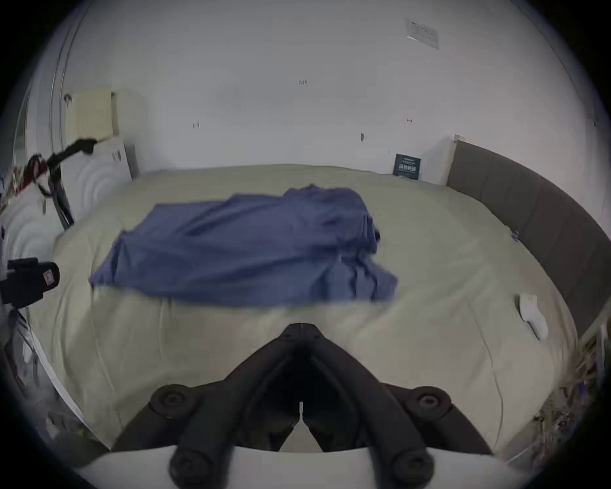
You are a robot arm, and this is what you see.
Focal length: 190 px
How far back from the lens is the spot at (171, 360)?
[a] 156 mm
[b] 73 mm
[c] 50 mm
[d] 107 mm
[a]
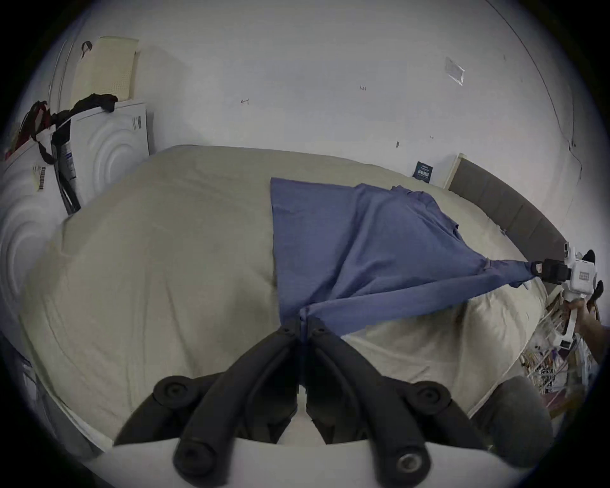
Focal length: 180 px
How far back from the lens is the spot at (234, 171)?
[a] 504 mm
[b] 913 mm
[a]
